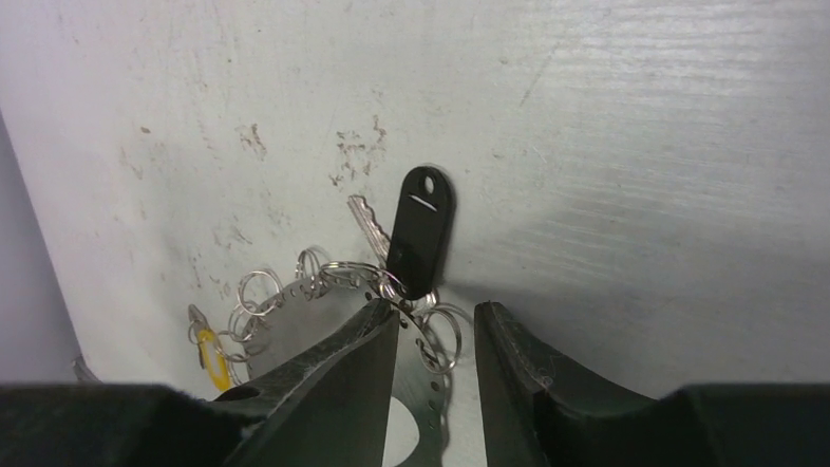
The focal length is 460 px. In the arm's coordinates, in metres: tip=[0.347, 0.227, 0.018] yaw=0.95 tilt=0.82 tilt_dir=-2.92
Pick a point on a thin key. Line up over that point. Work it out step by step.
Thin key: pixel (377, 238)
Going straight down, the gripper lands at: (459, 294)
Error right in the image: about -0.039 m
Error up in the image: about 0.013 m
Image right, in the arm's axes = (cos(yaw), sin(yaw)) = (cos(0.95), sin(0.95)) = (0.582, 0.813)
Image up, in the arm's axes = (-sin(yaw), cos(yaw)) = (-0.813, 0.582)
Move = error right * image right + error up * image up = -0.039 * (0.582, 0.813) + 0.013 * (-0.813, 0.582) = (-0.033, -0.024) m
New position = tip + move = (0.347, 0.227) + (-0.033, -0.024) = (0.314, 0.203) m
Length of the move = sqrt((-0.033)^2 + (-0.024)^2) = 0.041 m
Already lined up (within 0.02 m)? 0.041 >= 0.02, so no
